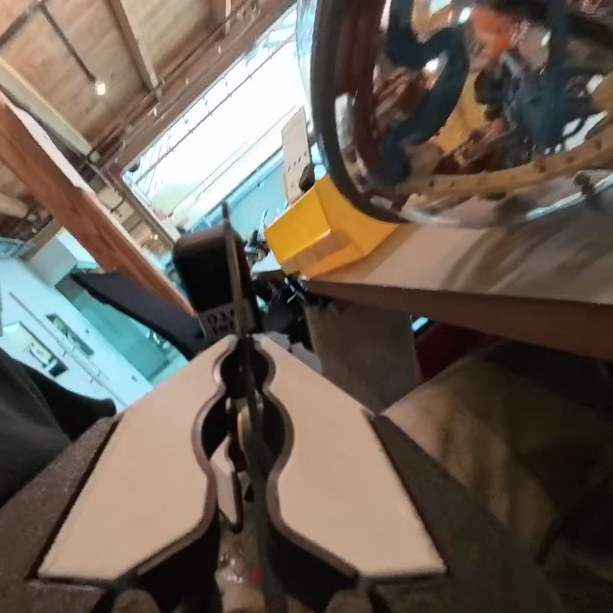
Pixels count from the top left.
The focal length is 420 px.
Input: Distance between the grey table @ column 563, row 269 and pixel column 311, row 16 please
Answer in cm.
Output: 15.3 centimeters.
Input: Quick check: how far is pixel column 121, row 46 from pixel column 303, row 444 in cm?
Output: 610.9 centimeters.
Input: If you stretched a string from pixel column 188, row 472 straight to pixel column 548, row 44, how long would it be in cm?
Output: 18.6 centimeters.
